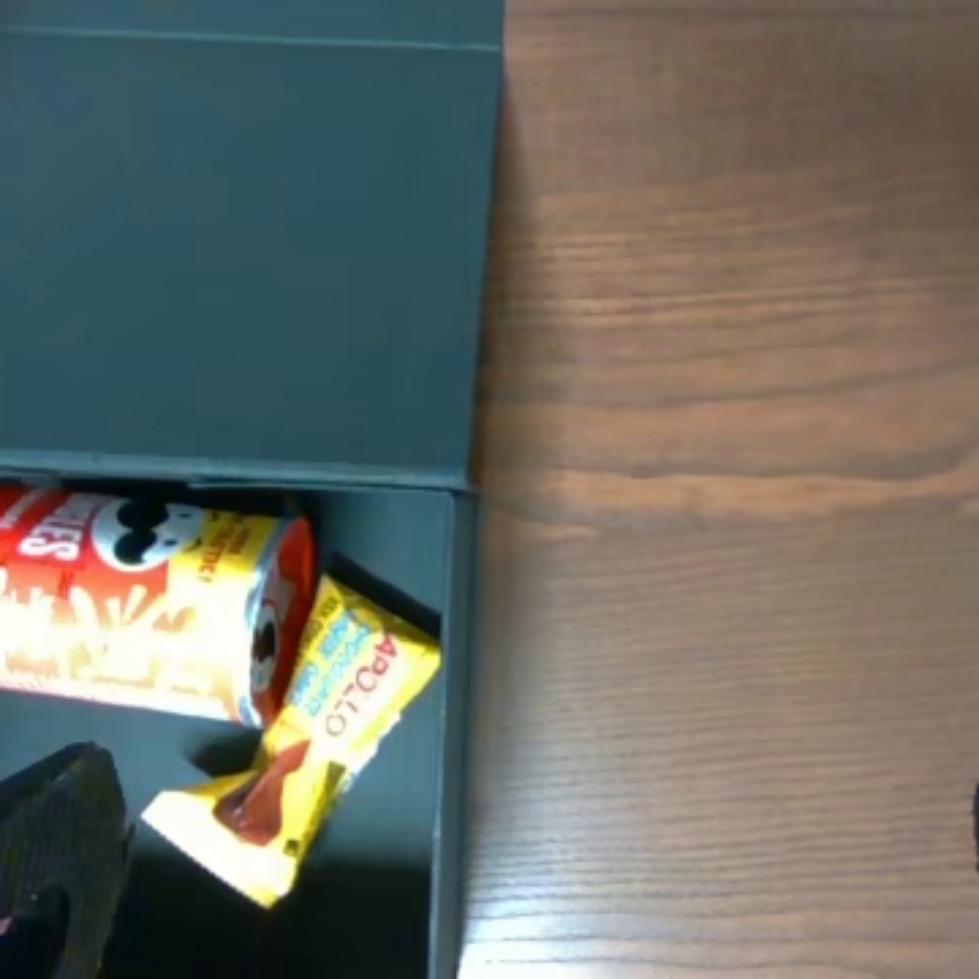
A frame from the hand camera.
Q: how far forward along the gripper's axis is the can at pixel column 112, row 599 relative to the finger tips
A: 15.0 cm.
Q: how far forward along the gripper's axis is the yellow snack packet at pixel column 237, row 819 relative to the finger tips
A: 15.3 cm.
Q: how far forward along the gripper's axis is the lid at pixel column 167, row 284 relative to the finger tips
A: 20.8 cm.
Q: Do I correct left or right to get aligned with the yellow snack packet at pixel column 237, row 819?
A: Left.
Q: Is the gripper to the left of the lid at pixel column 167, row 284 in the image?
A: No.
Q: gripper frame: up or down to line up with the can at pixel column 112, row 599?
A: Down.
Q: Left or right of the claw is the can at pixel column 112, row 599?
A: Left.
